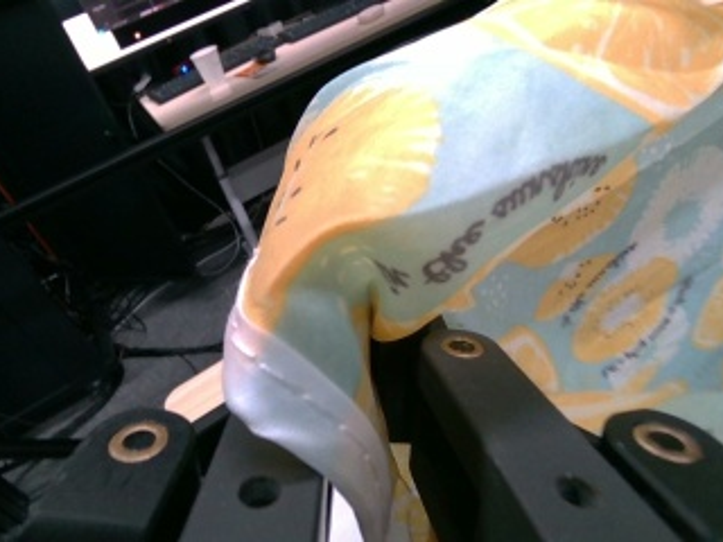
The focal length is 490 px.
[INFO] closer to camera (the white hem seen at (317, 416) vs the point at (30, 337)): the white hem seen at (317, 416)
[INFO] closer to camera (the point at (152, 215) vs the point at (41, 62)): the point at (41, 62)
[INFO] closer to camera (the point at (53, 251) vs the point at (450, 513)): the point at (450, 513)
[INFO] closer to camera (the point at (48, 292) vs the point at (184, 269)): the point at (48, 292)
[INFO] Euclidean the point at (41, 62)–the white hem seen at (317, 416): 1.71 metres
